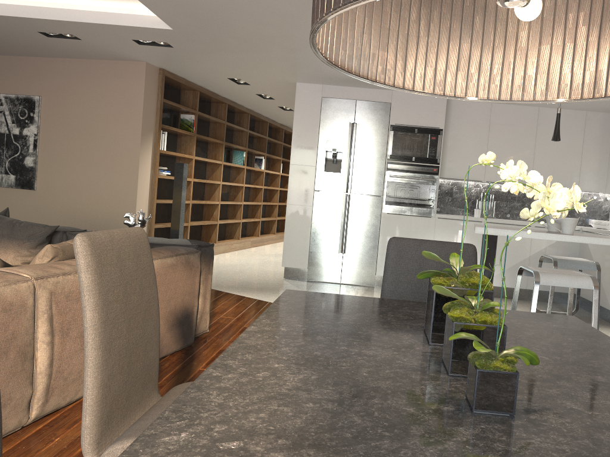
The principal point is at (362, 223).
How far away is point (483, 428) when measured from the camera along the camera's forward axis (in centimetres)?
84

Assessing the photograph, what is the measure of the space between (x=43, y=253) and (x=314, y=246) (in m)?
4.21

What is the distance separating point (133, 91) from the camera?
625cm

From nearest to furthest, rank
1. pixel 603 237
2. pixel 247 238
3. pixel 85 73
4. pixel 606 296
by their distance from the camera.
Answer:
pixel 603 237
pixel 606 296
pixel 85 73
pixel 247 238

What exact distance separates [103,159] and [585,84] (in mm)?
6319

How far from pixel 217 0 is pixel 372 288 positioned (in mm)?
3836

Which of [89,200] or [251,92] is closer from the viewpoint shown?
[89,200]

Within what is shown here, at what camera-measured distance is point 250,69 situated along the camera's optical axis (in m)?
6.11

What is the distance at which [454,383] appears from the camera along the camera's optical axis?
3.43 feet

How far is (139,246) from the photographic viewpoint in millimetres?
1547

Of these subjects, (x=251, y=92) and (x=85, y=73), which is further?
(x=251, y=92)

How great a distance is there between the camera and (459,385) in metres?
1.04

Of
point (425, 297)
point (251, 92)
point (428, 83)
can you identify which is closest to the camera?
point (428, 83)

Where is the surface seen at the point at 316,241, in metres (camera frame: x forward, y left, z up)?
(6.70, 0.60, -0.24)

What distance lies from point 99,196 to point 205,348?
147 inches

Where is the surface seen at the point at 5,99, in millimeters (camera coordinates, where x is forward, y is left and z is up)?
(6549, 4467, 1554)

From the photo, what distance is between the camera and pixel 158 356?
1.64 metres

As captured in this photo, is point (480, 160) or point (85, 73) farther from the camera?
point (85, 73)

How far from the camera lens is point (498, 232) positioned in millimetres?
3229

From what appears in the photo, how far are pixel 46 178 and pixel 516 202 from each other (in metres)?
6.08

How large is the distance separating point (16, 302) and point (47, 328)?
0.20 meters

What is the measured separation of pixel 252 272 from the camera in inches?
276

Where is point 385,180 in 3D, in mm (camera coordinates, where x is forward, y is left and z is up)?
(6636, -293, 541)
